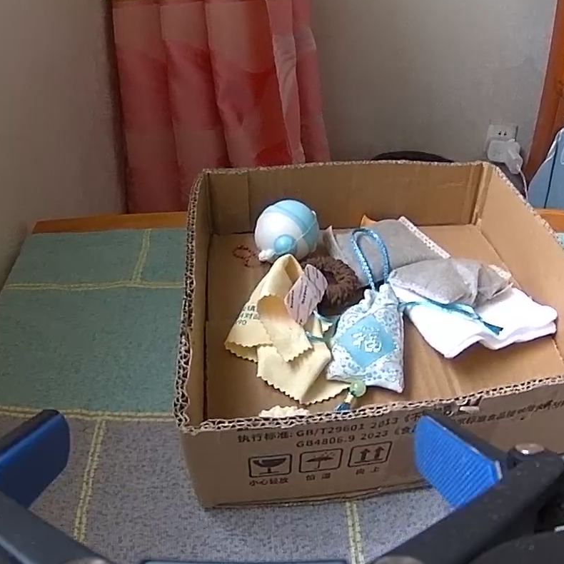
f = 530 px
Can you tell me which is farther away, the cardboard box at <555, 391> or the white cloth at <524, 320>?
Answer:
The white cloth.
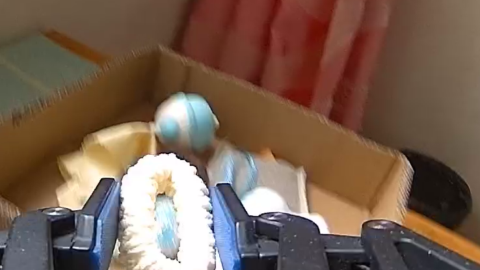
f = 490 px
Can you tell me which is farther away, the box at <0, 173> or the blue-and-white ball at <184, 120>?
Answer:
The blue-and-white ball.
